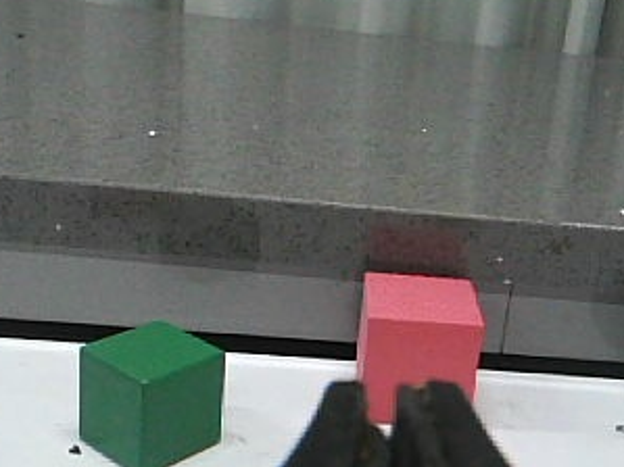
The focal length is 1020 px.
Distance from camera: which is greater, pixel 63,365 or pixel 213,357?
pixel 63,365
How far does the camera sit from pixel 82,238 in inches?
22.6in
How far does pixel 128,209 lie from the point of view of this shot in inches?
22.3in
What is the depth value of pixel 451,395 in inches?
4.6in
From the viewpoint of this shot, is pixel 587,226 under 10in away?
no
Pixel 433,395 — depth in inches?
4.6in
What is the distance between pixel 63,365 and pixel 587,226, measured point to point in inches?
11.6in
